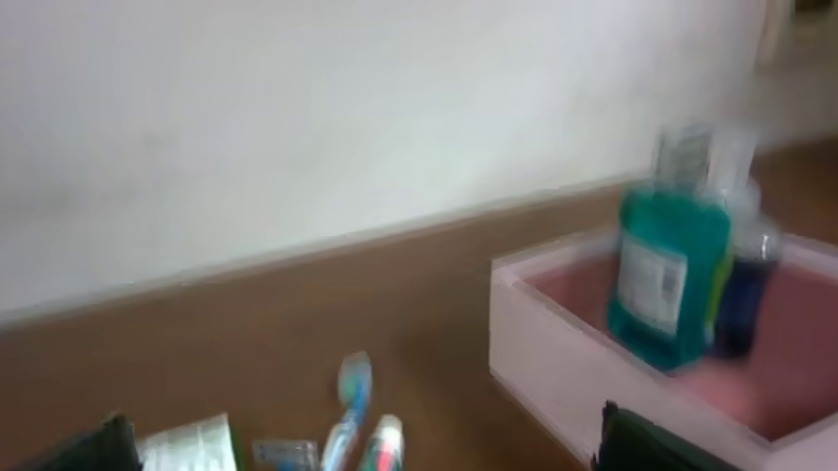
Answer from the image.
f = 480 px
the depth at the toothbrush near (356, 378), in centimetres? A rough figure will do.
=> 38 cm
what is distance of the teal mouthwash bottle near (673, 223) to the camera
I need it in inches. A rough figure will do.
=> 13 in
